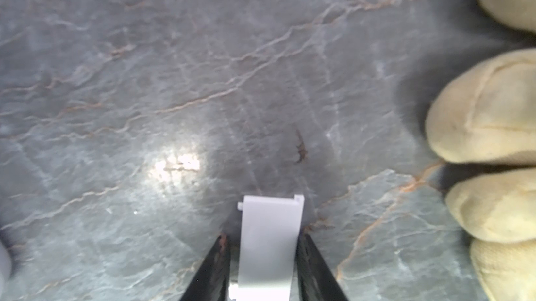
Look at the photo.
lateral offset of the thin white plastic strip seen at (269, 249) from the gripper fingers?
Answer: right 0.3 cm
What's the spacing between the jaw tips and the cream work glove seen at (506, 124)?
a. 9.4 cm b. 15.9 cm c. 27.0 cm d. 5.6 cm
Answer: a
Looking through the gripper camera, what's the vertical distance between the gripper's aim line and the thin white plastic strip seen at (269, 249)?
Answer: up 0.1 cm
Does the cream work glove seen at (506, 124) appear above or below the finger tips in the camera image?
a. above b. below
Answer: a
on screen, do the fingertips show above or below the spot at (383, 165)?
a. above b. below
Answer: b
